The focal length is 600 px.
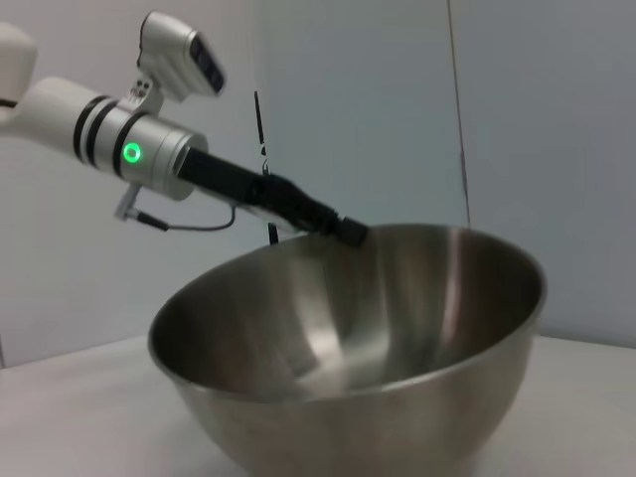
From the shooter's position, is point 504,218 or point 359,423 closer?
point 359,423

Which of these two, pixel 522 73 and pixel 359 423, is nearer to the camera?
pixel 359 423

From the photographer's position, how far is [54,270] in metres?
0.793

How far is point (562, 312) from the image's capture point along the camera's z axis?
0.635 metres

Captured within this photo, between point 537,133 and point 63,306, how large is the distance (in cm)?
62.2

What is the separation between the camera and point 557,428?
419 millimetres

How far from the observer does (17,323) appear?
0.766 meters

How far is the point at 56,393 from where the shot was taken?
0.618m

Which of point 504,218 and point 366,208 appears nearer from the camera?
point 504,218

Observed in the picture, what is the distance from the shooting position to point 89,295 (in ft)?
2.694

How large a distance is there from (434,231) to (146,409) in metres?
0.300

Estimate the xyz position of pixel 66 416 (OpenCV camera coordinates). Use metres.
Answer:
(-0.231, 0.158, 0.543)

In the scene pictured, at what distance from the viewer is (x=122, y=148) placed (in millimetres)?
461

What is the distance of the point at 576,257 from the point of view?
0.612m

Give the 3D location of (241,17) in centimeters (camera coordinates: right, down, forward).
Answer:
(-13.1, -35.3, 96.0)

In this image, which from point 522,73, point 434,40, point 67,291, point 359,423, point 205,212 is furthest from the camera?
point 205,212

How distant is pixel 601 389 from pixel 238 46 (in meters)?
0.728

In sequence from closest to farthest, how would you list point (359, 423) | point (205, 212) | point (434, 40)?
point (359, 423) < point (434, 40) < point (205, 212)

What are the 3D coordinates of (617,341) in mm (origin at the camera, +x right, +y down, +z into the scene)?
(288, 100, 597)

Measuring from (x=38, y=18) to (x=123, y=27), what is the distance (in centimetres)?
11.1

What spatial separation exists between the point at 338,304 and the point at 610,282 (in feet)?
0.946

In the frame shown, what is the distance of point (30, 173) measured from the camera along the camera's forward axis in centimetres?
77.0

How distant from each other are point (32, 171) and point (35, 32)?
176mm
